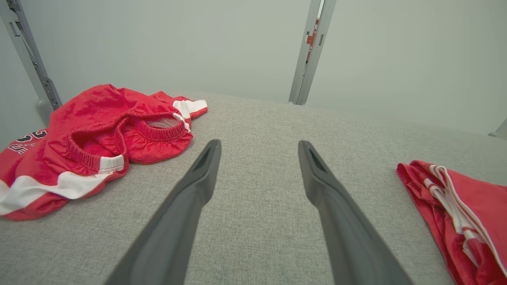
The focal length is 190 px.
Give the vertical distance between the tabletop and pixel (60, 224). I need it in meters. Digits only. 0.000
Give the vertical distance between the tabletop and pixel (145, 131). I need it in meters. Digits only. 0.026
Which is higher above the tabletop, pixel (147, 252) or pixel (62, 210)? pixel (147, 252)
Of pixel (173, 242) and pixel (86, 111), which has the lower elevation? pixel (86, 111)
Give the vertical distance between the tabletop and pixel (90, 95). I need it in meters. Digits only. 0.040
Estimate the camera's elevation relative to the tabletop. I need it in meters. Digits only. 0.187
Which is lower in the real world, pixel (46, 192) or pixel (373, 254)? pixel (46, 192)
